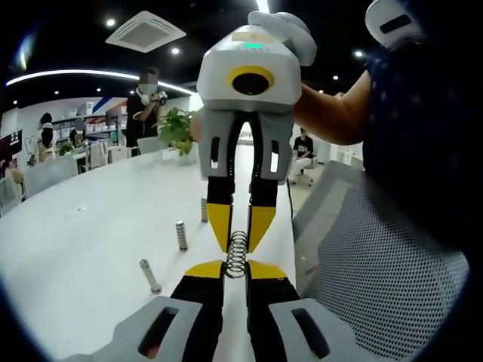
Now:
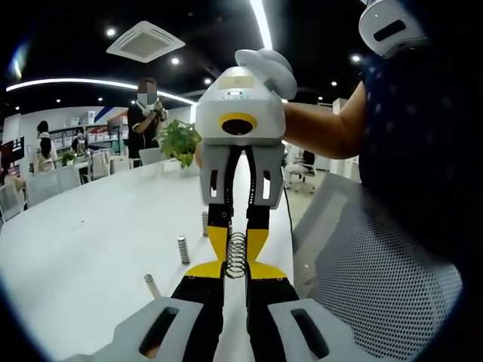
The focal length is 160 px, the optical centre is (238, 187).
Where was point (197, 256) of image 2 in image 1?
[195, 242]
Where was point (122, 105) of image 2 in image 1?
[121, 95]
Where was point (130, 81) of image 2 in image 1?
[129, 71]
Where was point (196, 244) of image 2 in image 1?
[194, 230]
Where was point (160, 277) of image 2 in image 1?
[156, 264]
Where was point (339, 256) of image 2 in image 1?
[343, 243]
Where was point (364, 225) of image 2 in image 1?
[367, 212]
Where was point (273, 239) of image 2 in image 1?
[273, 226]
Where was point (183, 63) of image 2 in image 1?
[184, 53]
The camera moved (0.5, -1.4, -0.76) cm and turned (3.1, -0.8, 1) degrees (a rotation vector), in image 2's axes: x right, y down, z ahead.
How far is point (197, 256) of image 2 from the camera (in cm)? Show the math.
Same point in image 1: (195, 242)
Lens distortion: too large to triangulate
Depth by eye: about 27.4 cm
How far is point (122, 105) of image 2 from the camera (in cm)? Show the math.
Same point in image 1: (121, 95)
Lens distortion: too large to triangulate
Depth by eye: about 335.3 cm
